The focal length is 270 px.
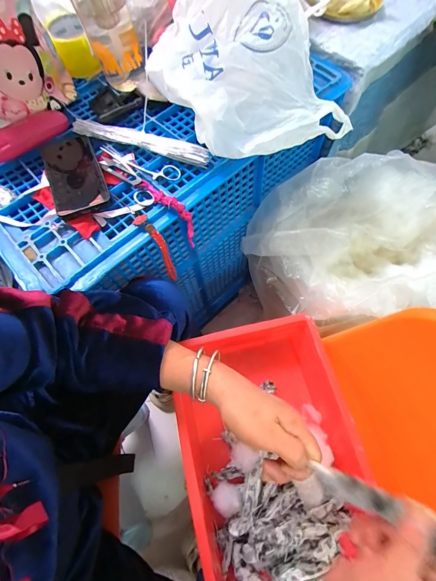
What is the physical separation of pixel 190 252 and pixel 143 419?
1.666 ft

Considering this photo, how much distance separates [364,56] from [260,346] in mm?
573

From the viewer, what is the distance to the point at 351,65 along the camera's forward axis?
0.524 m

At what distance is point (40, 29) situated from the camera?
46.1 cm

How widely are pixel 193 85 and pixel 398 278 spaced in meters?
0.476

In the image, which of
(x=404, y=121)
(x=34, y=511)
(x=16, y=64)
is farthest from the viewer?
(x=404, y=121)

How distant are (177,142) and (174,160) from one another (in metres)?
0.025

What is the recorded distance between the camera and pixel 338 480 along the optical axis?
24.1 centimetres

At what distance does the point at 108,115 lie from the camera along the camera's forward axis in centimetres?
51.7

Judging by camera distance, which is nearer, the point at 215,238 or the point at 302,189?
the point at 302,189

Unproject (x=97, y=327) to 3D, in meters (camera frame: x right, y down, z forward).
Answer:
(-0.142, 0.045, 0.325)

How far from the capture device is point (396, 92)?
25.60 inches

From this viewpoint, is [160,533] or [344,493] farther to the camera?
[160,533]

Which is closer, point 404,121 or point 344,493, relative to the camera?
point 344,493

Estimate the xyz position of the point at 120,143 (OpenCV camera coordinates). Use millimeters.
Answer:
(-162, -243, 468)

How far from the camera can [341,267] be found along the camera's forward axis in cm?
63.8

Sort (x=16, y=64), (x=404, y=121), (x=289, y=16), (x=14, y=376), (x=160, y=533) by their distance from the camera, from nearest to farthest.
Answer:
(x=14, y=376) → (x=289, y=16) → (x=16, y=64) → (x=160, y=533) → (x=404, y=121)

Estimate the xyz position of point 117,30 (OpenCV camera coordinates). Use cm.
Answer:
(-17.1, -44.4, 49.1)

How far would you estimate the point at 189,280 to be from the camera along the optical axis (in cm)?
61.0

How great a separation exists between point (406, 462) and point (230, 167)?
459 millimetres

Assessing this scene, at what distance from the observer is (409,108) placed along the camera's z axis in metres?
0.780

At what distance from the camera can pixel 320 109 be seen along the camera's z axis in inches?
16.71

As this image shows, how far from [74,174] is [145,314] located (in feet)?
1.444
